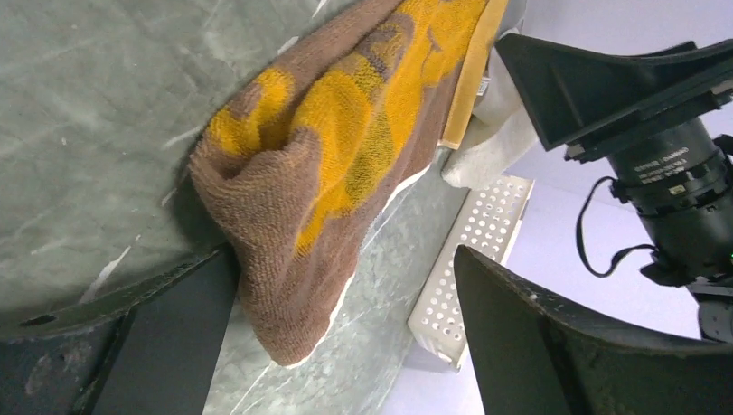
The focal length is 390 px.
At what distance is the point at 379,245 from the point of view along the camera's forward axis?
33.1 centimetres

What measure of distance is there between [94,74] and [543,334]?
0.121 meters

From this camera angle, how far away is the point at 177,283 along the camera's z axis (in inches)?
3.95

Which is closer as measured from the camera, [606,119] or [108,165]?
[108,165]

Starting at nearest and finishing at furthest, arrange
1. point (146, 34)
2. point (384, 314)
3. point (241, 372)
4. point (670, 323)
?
1. point (146, 34)
2. point (241, 372)
3. point (384, 314)
4. point (670, 323)

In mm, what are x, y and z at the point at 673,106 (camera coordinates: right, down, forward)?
(177, -58, 225)

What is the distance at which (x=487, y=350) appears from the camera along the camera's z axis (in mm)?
111

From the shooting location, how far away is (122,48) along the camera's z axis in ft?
0.329

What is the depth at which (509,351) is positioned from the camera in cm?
9.5

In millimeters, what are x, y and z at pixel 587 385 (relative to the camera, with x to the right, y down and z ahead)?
(36, 29, 63)

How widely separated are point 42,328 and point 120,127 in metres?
0.059

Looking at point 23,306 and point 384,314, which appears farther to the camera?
point 384,314

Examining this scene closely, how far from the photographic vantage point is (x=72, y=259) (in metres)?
0.107

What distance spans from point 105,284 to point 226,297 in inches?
1.45

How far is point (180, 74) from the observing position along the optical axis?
0.118 meters

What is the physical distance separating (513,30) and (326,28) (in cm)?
39.1

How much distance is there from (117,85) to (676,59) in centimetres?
25.7

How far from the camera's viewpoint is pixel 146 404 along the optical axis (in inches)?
3.37

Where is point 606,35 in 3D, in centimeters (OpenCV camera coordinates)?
(30.7, -22.0, 49.8)

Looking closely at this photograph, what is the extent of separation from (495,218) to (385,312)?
0.245 m

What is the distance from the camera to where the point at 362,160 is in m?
0.202

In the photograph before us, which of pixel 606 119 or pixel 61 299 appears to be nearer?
pixel 61 299

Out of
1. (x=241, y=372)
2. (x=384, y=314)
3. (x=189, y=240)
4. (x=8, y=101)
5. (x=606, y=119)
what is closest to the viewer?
(x=8, y=101)
